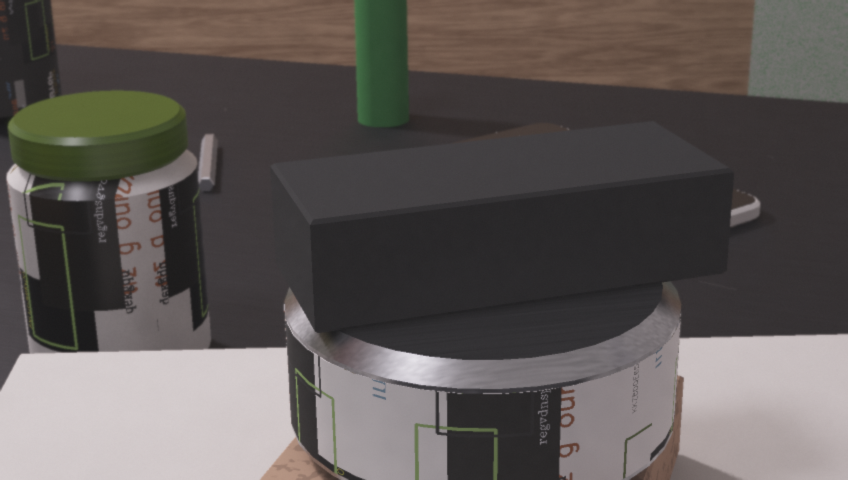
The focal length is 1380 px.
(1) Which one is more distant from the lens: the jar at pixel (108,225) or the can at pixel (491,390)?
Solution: The jar, it's more distant.
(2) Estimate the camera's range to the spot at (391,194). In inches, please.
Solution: It's roughly 10.9 inches from the lens.
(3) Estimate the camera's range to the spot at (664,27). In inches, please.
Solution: Looks like 125.6 inches.
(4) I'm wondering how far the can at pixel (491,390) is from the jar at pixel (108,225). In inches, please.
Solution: About 9.0 inches apart.
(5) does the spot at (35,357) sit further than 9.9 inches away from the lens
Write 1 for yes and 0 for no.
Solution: 1
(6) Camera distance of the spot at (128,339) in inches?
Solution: About 18.5 inches.
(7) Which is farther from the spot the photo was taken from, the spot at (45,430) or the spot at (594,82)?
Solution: That would be the spot at (594,82).
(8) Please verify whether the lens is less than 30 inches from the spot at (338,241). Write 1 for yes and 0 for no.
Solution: 1
